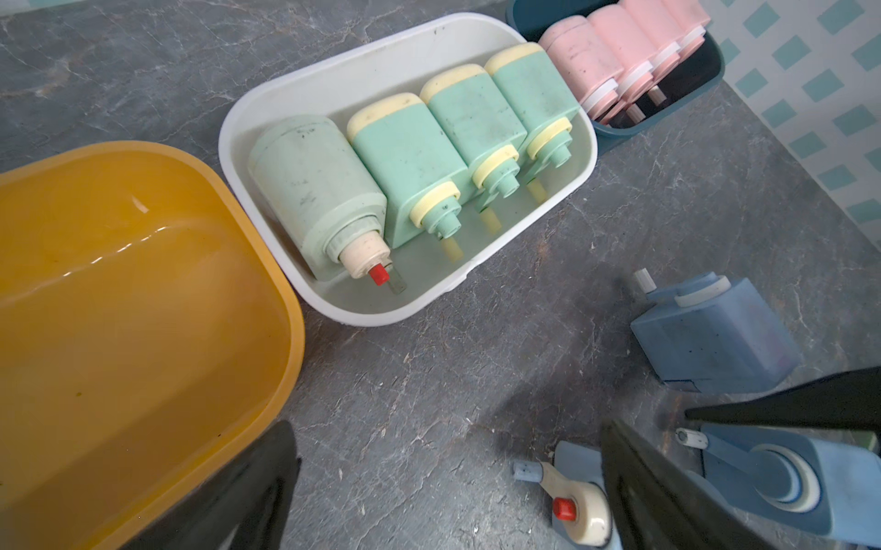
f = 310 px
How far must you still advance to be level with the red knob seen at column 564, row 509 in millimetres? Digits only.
27

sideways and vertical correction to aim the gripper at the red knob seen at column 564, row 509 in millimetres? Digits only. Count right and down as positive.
[62, 90]

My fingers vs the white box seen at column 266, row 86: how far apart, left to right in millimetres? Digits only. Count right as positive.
-111

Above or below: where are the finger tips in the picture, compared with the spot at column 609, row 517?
above

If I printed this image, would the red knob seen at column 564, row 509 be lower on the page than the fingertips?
yes

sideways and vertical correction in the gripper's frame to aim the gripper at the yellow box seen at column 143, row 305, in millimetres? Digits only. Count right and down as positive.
[-190, 20]

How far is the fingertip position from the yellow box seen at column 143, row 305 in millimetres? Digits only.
216

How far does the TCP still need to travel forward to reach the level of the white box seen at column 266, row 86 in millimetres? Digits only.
157

